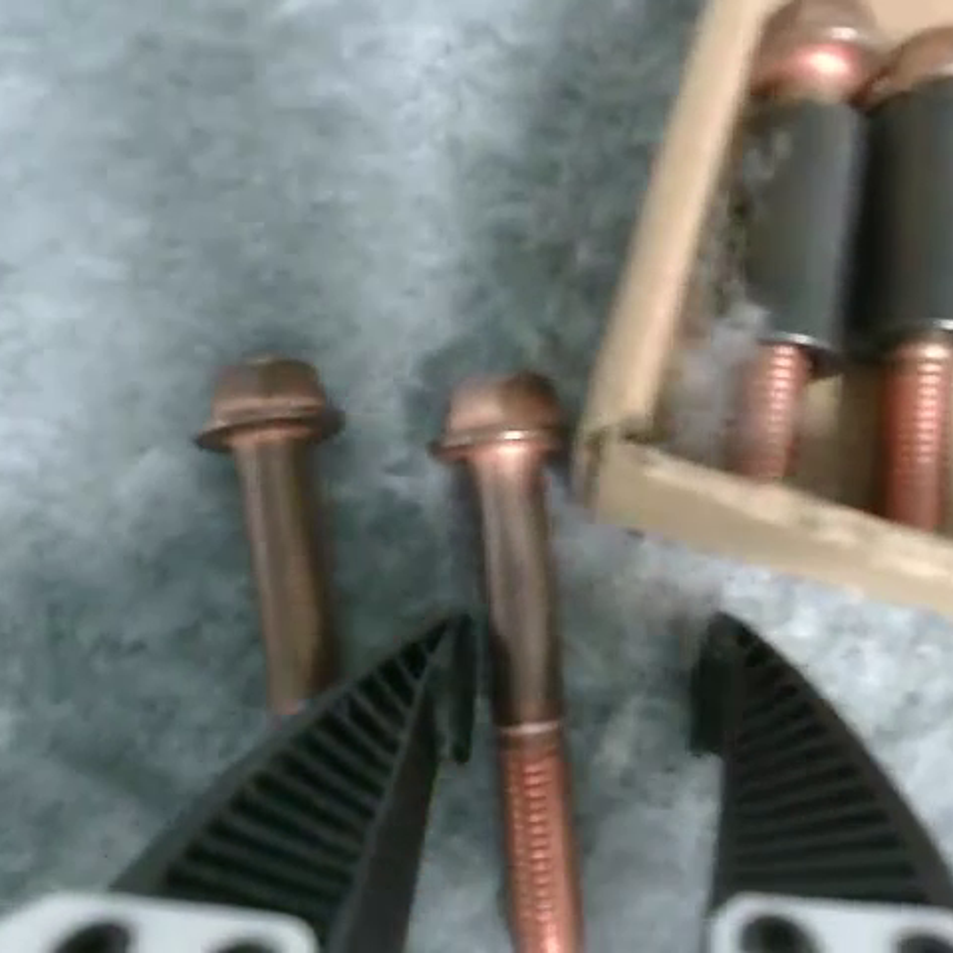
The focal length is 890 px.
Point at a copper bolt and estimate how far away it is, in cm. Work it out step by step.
Location: (271, 408)
Endpoints: (265, 652), (270, 358)
Size in the image = sqrt((270 - 265)**2 + (652 - 358)**2) = 294 px
Real size ~ 4.0 cm
Distance from the camera = focal length * real size / size in the image = 890 * 4.0 / 294 = 12.1 cm
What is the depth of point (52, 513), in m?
0.131
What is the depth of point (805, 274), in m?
0.117
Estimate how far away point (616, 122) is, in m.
0.143
